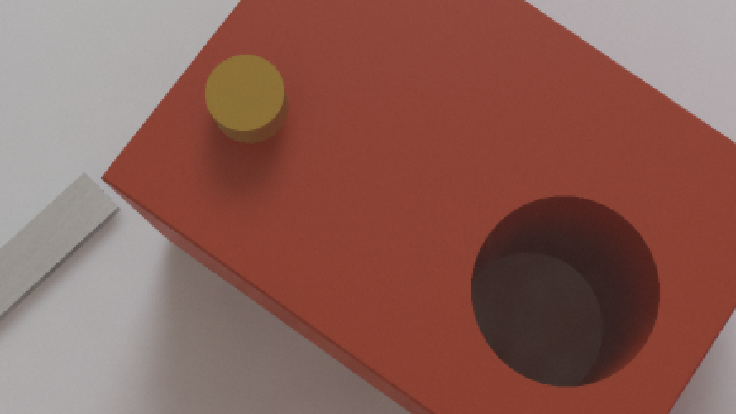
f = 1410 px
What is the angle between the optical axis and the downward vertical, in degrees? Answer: 10 degrees
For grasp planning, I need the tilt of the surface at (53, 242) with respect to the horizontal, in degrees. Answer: 0 degrees
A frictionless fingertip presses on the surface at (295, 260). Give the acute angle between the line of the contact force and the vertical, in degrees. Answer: 0 degrees
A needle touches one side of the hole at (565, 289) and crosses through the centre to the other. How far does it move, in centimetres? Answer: 3.2 cm
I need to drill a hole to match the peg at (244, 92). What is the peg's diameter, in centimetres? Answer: 1.3 cm
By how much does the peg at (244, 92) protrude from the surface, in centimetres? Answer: 0.9 cm
